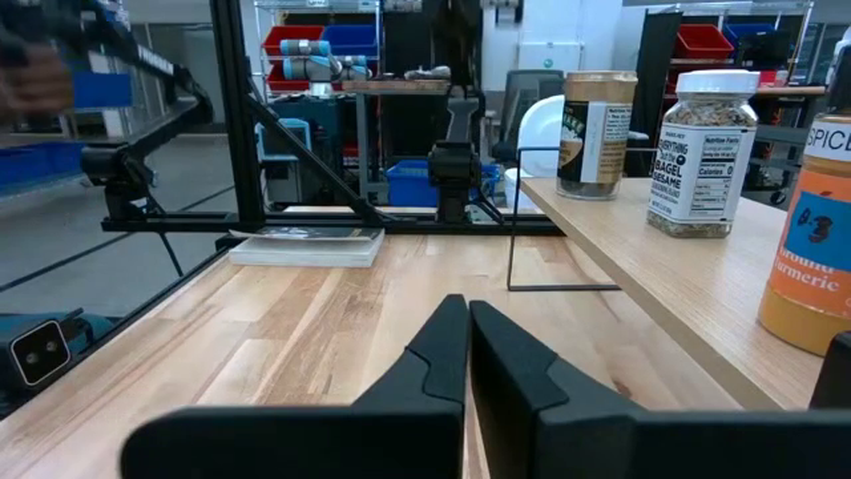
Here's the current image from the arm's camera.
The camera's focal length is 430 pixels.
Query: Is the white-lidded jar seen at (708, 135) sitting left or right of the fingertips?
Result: Right, I think.
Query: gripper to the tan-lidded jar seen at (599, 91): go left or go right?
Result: Going by the photo, right.
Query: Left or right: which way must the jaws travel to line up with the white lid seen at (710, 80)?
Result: Right, that's it.
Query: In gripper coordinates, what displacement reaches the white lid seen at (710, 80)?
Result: It's 6.4 inches right, 2.3 inches up and 7.3 inches forward in the gripper's frame.
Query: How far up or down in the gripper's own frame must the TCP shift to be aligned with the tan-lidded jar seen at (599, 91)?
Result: The gripper should go 1.9 inches up.
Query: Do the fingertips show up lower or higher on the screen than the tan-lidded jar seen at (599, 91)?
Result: In the photo, the fingertips appear lower than the tan-lidded jar seen at (599, 91).
